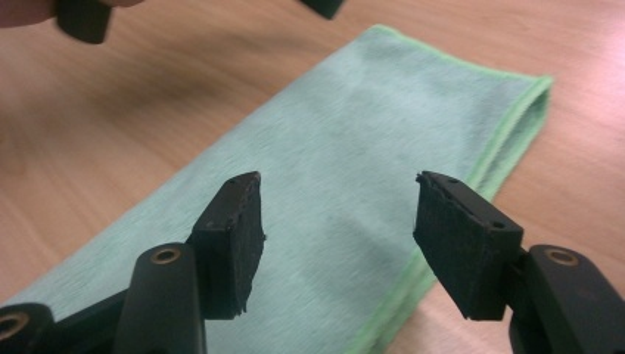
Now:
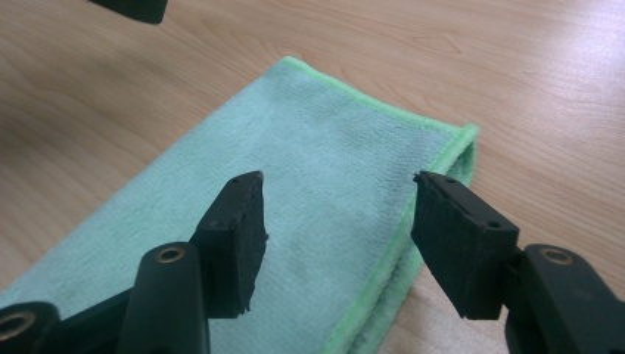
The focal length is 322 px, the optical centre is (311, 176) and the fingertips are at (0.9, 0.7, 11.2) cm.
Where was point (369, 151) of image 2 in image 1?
[454, 97]
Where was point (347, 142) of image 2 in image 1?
[435, 90]
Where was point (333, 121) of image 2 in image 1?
[421, 75]
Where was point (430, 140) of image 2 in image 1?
[509, 87]
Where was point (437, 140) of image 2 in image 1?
[515, 86]
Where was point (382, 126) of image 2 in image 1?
[465, 78]
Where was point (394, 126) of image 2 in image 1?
[475, 78]
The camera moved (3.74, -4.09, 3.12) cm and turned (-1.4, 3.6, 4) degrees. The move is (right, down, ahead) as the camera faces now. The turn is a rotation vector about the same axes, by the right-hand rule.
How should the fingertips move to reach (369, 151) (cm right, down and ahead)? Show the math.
Same point in image 1: (454, 97)
Lens distortion: small
Corrected for the turn = (454, 97) rotated by (1.4, -3.6, -4) degrees = (425, 82)
Disparity in y = 82 − 151 = -69 px
Pixels from centre = 82 − 176 = -94 px
Depth = (focal length × move down − pixels from centre × move ahead) ÷ disparity = (322 × (-4.09) − (-94) × 3.12) ÷ (-69) = (-1316.98 − (-293.28)) ÷ (-69) = -1023.7 ÷ (-69) = 14.8 cm
Right of the camera = (x − centre x) × depth ÷ focal length = (369 − 311) × 14.8 ÷ 322 = 2.7 cm
Down from the camera = (y − centre y) × depth ÷ focal length = (151 − 176) × 14.8 ÷ 322 = -1.1 cm
Offset = (right, down, depth) − fingertips = (2.7, -1.1, 14.8) − (0.9, 0.7, 11.2) = (1.8, -1.8, 3.6) cm
Between the fingers? no
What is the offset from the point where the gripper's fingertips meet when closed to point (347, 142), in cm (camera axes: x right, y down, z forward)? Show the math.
Same point in image 1: (435, 90)
Lens distortion: small
Corrected for the turn = (435, 90) rotated by (1.4, -3.6, -4) degrees = (407, 76)
Disparity in y = 76 − 142 = -66 px
Pixels from centre = 76 − 176 = -100 px
Depth = (focal length × move down − pixels from centre × move ahead) ÷ disparity = (322 × (-4.09) − (-100) × 3.12) ÷ (-66) = (-1316.98 − (-312)) ÷ (-66) = -1004.98 ÷ (-66) = 15.2 cm
Right of the camera = (x − centre x) × depth ÷ focal length = (347 − 311) × 15.2 ÷ 322 = 1.7 cm
Down from the camera = (y − centre y) × depth ÷ focal length = (142 − 176) × 15.2 ÷ 322 = -1.6 cm
Offset = (right, down, depth) − fingertips = (1.7, -1.6, 15.2) − (0.9, 0.7, 11.2) = (0.8, -2.3, 4.0) cm
Between the fingers? no
